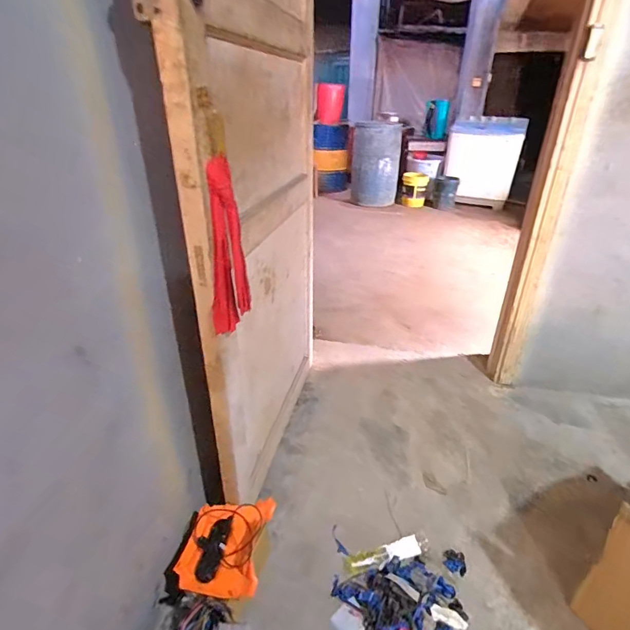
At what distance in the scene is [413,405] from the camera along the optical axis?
1.54 metres

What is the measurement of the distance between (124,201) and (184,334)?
398mm

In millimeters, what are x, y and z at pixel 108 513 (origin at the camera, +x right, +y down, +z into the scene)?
(-367, 352, 715)

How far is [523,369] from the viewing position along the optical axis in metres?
1.63

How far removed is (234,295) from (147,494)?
44.5 centimetres

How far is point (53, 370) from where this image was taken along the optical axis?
0.56 metres

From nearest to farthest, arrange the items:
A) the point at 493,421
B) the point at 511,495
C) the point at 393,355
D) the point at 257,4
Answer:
the point at 257,4 → the point at 511,495 → the point at 493,421 → the point at 393,355

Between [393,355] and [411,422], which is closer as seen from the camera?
[411,422]

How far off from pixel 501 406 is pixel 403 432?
1.363 ft

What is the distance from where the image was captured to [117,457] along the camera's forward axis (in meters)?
0.73

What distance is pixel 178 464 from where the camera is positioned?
94.3cm

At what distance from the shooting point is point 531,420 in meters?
1.44

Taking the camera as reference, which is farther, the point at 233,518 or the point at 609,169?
the point at 609,169

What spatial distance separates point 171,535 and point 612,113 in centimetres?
169.4

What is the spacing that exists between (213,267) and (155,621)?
2.618ft

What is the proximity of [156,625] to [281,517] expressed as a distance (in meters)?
0.38

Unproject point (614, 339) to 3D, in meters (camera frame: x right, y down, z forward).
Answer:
(1.162, 0.097, 1.560)

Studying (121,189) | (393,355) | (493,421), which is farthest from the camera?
(393,355)

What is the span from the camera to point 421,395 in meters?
1.58

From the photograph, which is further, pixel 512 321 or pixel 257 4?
pixel 512 321

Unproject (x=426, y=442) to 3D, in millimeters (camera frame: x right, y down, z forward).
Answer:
(387, 442, 1391)

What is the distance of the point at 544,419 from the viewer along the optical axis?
4.763ft

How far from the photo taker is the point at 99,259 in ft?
2.17
